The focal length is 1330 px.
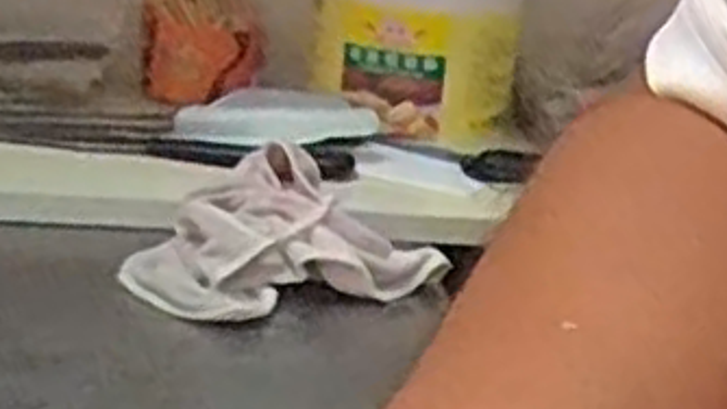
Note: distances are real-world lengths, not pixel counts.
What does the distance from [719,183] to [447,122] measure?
64.4 centimetres

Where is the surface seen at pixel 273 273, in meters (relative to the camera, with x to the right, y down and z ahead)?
(-0.043, 0.033, 0.644)

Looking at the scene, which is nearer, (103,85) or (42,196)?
(42,196)

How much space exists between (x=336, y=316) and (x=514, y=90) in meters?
0.344

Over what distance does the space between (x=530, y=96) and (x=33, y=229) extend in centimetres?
39.0

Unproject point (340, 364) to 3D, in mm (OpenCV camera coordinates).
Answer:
(-11, 79, 663)

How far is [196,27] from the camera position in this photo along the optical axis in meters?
0.945

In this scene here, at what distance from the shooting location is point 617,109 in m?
0.317

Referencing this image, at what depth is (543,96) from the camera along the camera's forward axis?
0.964 m

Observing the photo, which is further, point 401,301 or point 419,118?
point 419,118

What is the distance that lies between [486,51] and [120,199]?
11.21 inches

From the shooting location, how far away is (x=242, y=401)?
638 mm

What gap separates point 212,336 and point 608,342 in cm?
41.3

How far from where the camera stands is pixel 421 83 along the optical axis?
0.895 m

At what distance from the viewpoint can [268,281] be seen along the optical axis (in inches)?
25.37

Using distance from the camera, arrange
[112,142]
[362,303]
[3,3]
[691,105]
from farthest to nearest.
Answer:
[3,3] → [112,142] → [362,303] → [691,105]

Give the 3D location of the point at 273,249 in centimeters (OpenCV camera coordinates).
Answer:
(-4.3, 2.1, 64.3)

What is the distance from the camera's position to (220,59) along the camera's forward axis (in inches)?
38.27

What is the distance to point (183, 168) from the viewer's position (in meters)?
0.786

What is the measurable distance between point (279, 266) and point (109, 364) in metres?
0.095

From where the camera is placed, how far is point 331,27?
3.102ft

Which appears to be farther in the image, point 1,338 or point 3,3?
point 3,3

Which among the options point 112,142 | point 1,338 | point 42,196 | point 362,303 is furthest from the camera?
point 112,142
